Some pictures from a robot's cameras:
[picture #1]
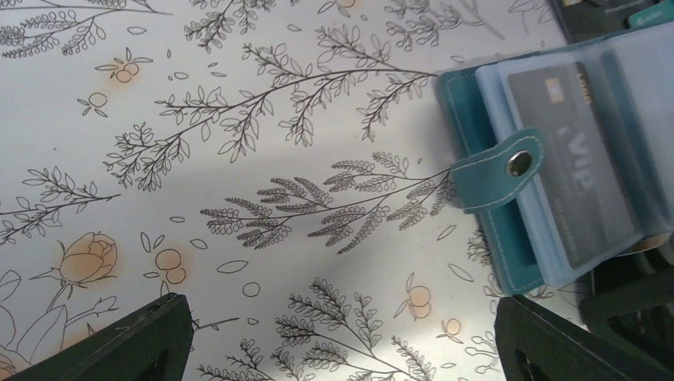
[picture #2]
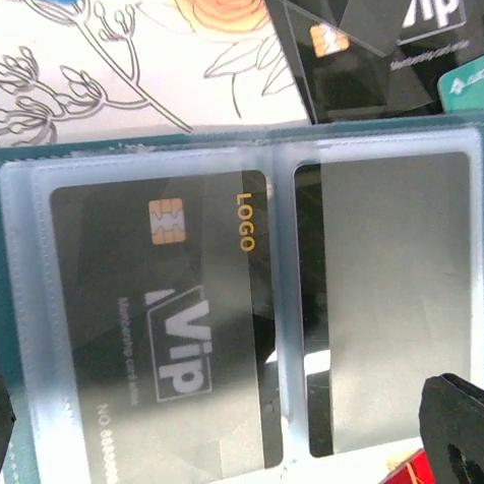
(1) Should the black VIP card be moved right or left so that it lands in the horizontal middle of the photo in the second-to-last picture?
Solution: left
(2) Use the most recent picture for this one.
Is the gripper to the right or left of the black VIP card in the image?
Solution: right
